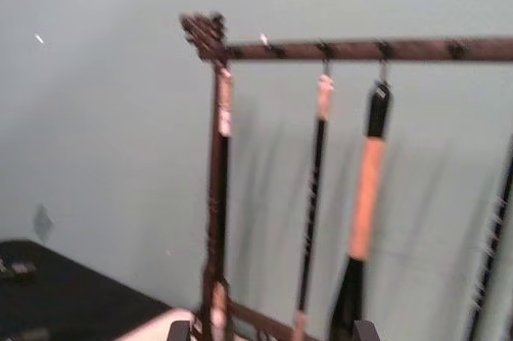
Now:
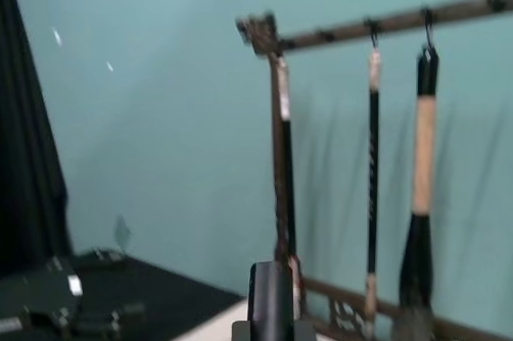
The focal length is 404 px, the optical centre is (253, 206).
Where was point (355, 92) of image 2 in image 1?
[303, 110]
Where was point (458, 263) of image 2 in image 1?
[387, 300]
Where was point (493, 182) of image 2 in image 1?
[428, 224]
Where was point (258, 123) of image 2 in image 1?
[198, 129]
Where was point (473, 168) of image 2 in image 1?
[411, 208]
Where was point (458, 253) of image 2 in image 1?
[388, 290]
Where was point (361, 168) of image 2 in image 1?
[301, 192]
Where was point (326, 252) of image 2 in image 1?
[258, 273]
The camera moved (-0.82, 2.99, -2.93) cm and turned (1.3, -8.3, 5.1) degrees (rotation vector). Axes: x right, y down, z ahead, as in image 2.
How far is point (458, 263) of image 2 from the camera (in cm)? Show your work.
Match in image 1: (387, 300)
Lens distortion: small
Without the rotation = (387, 300) rotated by (-1.3, 8.3, -5.1) degrees = (466, 300)
Disparity in y = 300 - 263 = 37 px
Pixels from centre = 300 - 206 = 94 px
Depth = (focal length * move down - pixels from centre * move ahead) / disparity = (404 * 2.99 - 94 * (-2.93)) / 37 = (1207.96 - (-275.42)) / 37 = 1483.38 / 37 = 40.1 cm
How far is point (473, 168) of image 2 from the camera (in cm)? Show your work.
Match in image 1: (411, 208)
Lens distortion: small
Without the rotation = (411, 208) rotated by (-1.3, 8.3, -5.1) degrees = (483, 200)
Disparity in y = 200 - 168 = 32 px
Pixels from centre = 200 - 206 = -6 px
Depth = (focal length * move down - pixels from centre * move ahead) / disparity = (404 * 2.99 - (-6) * (-2.93)) / 32 = (1207.96 - 17.58) / 32 = 1190.38 / 32 = 37.2 cm
